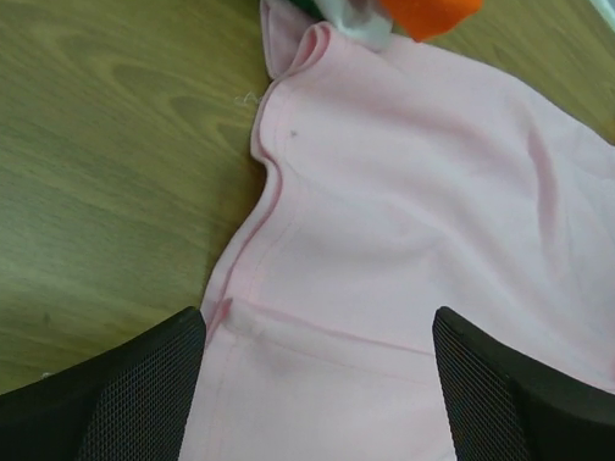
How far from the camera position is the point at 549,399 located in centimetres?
7.3

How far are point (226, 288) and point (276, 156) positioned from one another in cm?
6.5

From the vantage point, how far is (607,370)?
38.0 centimetres

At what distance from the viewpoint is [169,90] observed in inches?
8.70

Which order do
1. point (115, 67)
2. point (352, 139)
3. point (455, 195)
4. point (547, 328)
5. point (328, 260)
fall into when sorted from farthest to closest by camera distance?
1. point (547, 328)
2. point (455, 195)
3. point (352, 139)
4. point (328, 260)
5. point (115, 67)

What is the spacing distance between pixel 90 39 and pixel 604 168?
412 mm

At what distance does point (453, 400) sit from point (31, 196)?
0.168 m

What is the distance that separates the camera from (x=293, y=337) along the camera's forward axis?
9.22 inches

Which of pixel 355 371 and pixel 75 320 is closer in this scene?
pixel 75 320

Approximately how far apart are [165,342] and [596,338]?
0.384 metres

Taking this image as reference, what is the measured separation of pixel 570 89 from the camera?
404mm

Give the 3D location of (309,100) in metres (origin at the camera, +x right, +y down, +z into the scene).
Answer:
(0.001, -0.067, 0.250)

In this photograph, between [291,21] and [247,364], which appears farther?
[291,21]

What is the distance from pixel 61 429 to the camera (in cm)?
7.4

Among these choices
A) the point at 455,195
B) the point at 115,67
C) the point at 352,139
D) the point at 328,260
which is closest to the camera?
the point at 115,67

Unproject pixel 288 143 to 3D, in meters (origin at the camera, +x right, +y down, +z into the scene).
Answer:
(-0.009, -0.044, 0.246)

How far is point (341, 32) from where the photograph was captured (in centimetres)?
23.3

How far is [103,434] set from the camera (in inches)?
3.41

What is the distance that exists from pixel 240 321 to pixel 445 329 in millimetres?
116

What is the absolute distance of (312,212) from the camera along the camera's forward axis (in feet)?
0.812

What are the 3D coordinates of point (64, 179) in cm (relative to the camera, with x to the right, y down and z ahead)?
(-9.5, -2.0, 19.4)

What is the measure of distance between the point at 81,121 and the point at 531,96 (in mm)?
310

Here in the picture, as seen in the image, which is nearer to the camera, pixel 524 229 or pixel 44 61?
pixel 44 61
